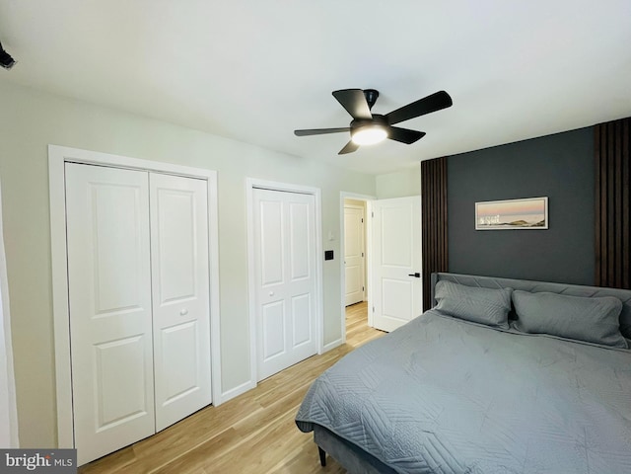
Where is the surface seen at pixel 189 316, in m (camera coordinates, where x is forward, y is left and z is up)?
(2.21, 1.06, -0.67)

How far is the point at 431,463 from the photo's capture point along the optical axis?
3.66ft

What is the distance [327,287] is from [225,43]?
105 inches

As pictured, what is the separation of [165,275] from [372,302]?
299cm

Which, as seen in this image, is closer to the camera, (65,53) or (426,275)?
(65,53)

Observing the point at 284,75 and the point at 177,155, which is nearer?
the point at 284,75

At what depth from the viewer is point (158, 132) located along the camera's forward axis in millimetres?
2020

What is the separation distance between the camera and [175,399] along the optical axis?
2.13 metres

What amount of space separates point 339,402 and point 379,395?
240 millimetres

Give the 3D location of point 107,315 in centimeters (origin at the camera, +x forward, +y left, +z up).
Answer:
(182, 143, -54)

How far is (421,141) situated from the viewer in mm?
2596

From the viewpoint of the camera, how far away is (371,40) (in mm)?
1224

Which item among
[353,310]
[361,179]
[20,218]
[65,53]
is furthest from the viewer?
[353,310]

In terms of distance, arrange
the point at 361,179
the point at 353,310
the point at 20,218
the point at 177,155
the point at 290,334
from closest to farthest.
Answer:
1. the point at 20,218
2. the point at 177,155
3. the point at 290,334
4. the point at 361,179
5. the point at 353,310

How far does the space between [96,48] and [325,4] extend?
1.10 meters

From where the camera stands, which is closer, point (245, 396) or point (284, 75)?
point (284, 75)

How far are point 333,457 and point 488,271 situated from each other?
247 cm

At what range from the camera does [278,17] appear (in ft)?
3.57

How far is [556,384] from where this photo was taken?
4.84 ft

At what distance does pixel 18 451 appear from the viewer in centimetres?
109

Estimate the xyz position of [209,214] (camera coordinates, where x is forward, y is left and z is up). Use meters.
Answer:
(2.30, 0.93, 0.19)

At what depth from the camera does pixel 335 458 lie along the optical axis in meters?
1.55

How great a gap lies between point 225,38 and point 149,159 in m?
1.18
